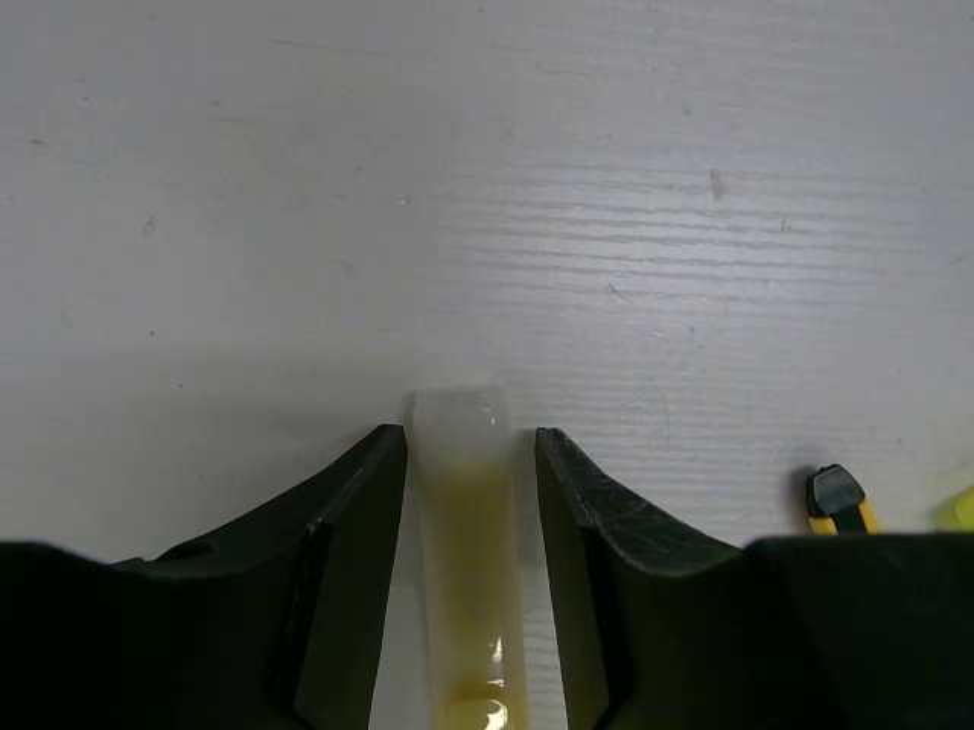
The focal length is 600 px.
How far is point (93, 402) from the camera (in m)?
0.15
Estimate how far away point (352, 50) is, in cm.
14.7
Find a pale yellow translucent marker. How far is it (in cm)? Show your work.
Location: (464, 516)
Endpoints: (424, 564), (516, 555)
Size in the image = √((516 − 424)² + (564 − 555)²) = 92 px
True size ≈ 2.3 cm
Distance from the camera = focal length × true size / size in the image = 600 × 2.3 / 92 = 15.0 cm
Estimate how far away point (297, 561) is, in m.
0.07
